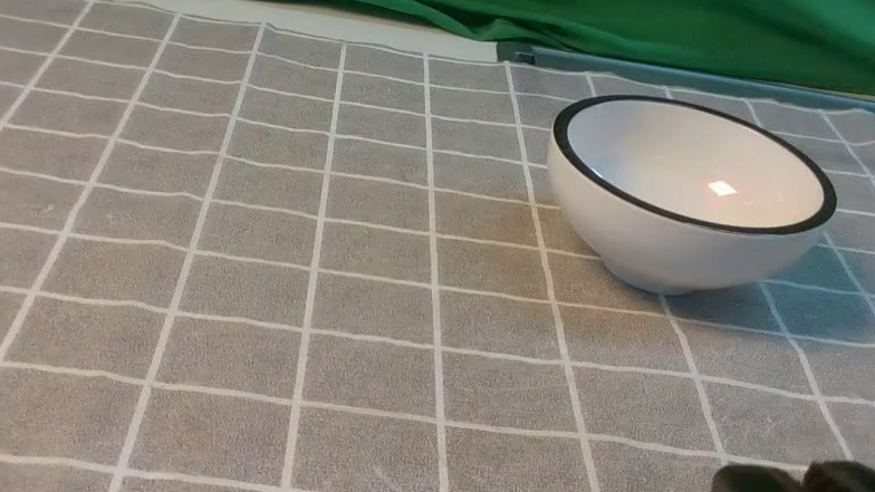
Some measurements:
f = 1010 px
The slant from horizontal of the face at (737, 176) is 49°.
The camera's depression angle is 32°.
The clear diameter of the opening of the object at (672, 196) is 10.4 centimetres.
